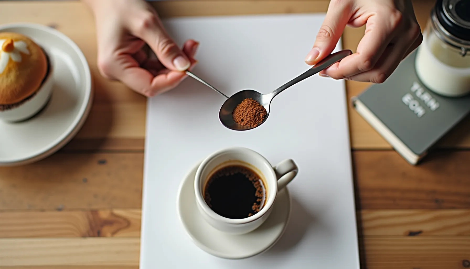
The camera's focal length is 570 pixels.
the spoon handle at pixel (314,69) size along longest axis - 0.09m
the spoon handle at pixel (314,69) distance from lens - 0.58m
3D distance between the white saucer at pixel (226,240) and the white coffee cup at pixel (253,164) - 0.08m
the white saucer at pixel (226,240) observed depth - 0.59m
width across the white coffee cup - 0.08m
estimated width of the white saucer at pixel (226,240) - 0.11m
the white coffee cup depth from viewpoint - 0.59m
